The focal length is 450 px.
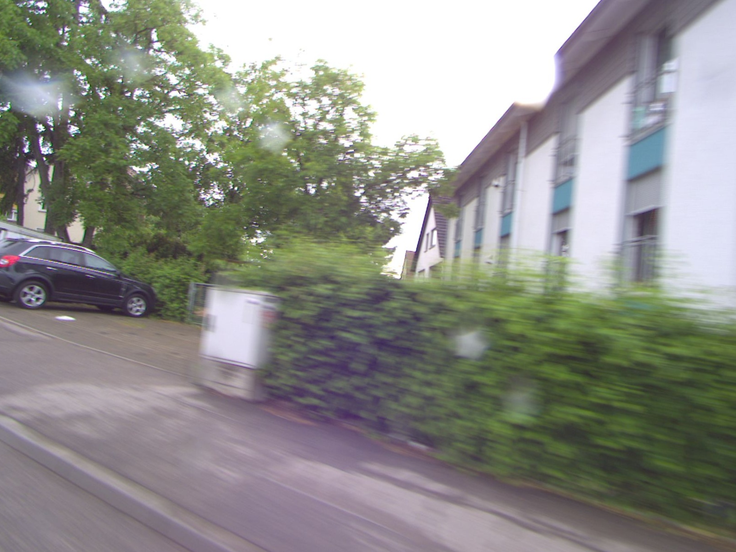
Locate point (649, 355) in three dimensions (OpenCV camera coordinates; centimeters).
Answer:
(230, 63, 370)

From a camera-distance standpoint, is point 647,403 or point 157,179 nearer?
point 647,403

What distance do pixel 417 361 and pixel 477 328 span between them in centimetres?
72

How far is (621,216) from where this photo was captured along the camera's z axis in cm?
885

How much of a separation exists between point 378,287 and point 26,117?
18782 mm

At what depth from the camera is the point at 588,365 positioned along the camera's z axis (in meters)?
3.92

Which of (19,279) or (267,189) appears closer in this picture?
(19,279)

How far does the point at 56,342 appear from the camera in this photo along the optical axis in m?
7.55

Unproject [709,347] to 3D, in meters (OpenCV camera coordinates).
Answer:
(2.69, 0.54, 3.58)

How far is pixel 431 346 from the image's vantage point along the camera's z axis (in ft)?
14.9

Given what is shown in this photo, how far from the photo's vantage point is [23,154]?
71.4 ft

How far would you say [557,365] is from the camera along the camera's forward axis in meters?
3.79

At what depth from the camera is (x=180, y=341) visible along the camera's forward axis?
9.70 m

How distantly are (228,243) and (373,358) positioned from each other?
42.7 feet

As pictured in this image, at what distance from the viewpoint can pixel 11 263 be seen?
1083 centimetres

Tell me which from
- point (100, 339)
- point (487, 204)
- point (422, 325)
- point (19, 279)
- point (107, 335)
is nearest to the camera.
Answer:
point (422, 325)

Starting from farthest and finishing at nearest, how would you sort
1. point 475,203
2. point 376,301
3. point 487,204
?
point 475,203
point 487,204
point 376,301

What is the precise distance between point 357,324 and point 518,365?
1.74m

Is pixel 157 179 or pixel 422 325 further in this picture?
pixel 157 179

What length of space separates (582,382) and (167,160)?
19.2 metres

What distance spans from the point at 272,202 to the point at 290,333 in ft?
36.6

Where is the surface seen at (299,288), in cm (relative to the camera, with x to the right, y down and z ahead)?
(-80, 14, 527)

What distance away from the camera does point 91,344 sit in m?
7.86
